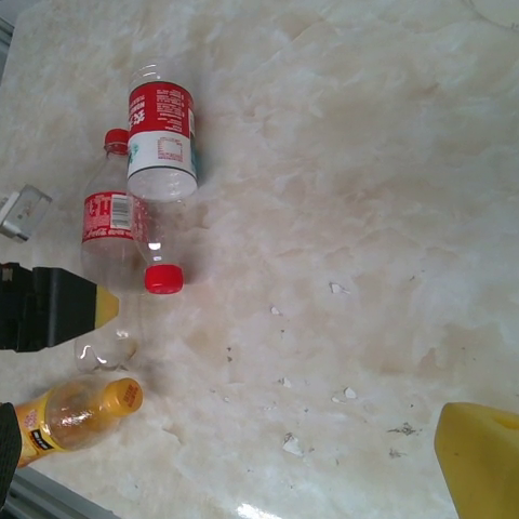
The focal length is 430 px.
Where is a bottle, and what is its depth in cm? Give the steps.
Position in the image: (75, 415)
Endpoints: (66, 381), (86, 447)
Apparent size = sqrt((86 - 66)^2 + (447 - 381)^2) = 69 px
True size: about 6.0 cm
Distance from the camera = focal length * true size / apparent size = 430 * 6.0 / 69 = 37.4 cm
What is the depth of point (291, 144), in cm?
35.5
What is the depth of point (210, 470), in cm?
33.2
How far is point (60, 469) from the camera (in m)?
0.436
